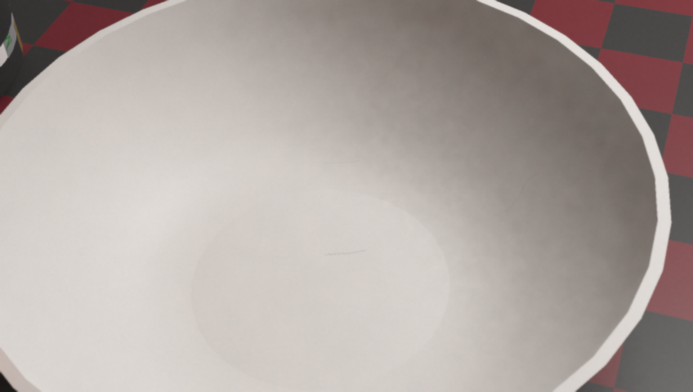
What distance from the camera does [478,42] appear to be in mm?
312

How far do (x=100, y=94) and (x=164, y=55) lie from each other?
0.077ft

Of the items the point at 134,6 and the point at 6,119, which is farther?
the point at 134,6

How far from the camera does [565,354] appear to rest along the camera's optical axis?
9.63 inches

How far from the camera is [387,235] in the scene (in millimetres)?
303

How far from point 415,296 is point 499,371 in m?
0.04

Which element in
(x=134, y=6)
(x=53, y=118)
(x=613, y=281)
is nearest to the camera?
(x=613, y=281)

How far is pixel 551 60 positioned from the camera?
297 mm

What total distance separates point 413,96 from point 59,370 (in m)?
0.14

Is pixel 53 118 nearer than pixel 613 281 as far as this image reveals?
No

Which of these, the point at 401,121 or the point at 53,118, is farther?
the point at 401,121

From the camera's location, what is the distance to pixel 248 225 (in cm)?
30.8

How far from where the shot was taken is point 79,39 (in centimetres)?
38.1

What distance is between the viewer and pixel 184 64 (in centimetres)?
31.9

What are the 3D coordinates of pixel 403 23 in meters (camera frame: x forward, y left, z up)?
(0.321, -0.017, 0.052)

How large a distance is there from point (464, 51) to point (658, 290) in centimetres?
8.8

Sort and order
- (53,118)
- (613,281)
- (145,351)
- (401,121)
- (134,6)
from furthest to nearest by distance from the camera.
1. (134,6)
2. (401,121)
3. (53,118)
4. (145,351)
5. (613,281)

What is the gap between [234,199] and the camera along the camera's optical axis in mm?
315

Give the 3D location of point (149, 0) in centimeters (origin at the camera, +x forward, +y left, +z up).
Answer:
(39.6, 7.3, 7.3)

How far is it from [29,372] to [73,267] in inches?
2.19

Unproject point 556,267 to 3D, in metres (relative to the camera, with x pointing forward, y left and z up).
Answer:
(0.276, -0.055, -0.019)

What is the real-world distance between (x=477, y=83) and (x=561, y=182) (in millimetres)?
43

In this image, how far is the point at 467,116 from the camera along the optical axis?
1.032 ft
